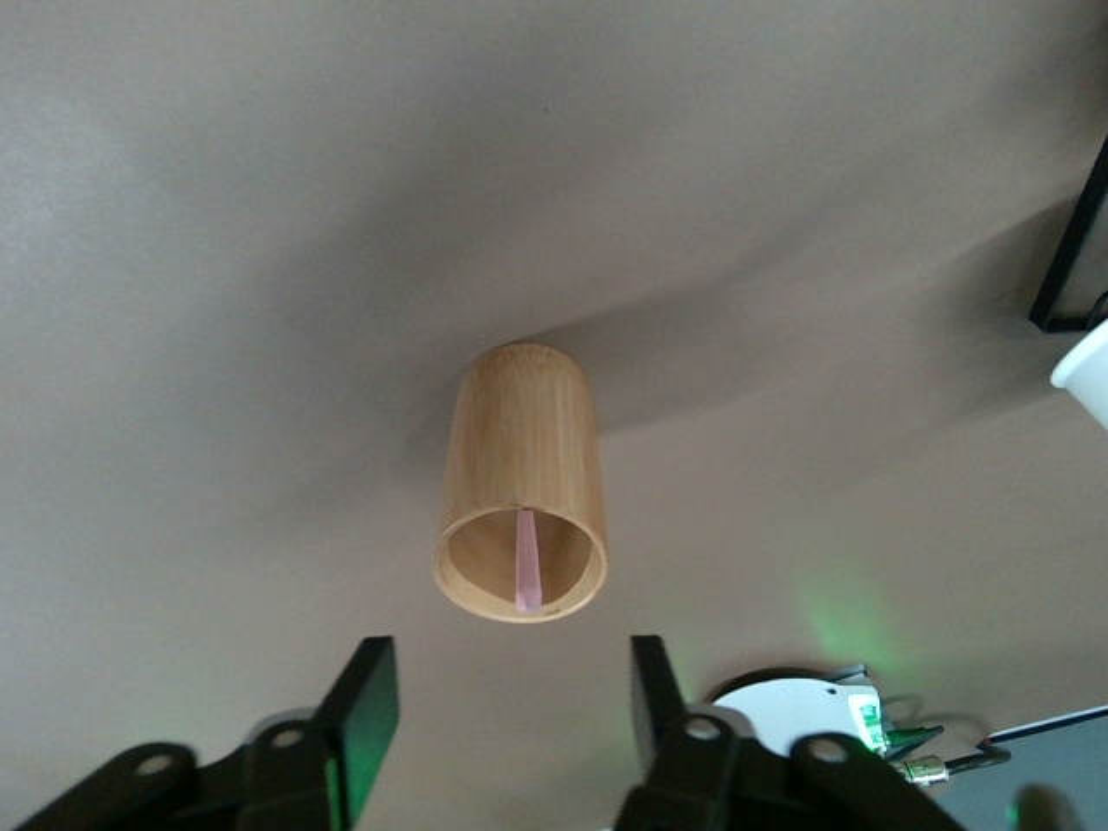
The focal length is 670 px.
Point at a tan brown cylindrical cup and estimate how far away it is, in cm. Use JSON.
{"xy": [521, 454], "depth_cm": 30.4}
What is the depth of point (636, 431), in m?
0.419
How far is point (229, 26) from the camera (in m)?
0.276
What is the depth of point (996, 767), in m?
0.670
